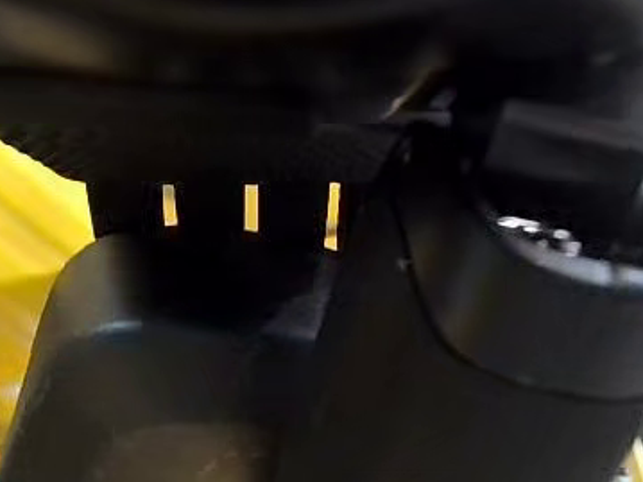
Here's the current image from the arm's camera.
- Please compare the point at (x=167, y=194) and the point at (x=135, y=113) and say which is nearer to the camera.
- the point at (x=135, y=113)
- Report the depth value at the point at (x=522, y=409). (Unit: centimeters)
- 6.5 cm
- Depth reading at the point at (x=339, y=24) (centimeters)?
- 5.6 cm
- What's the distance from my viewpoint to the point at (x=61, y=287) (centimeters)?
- 9.1 cm
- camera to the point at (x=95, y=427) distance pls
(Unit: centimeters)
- 8.3 cm
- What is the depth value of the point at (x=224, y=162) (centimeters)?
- 7.1 cm
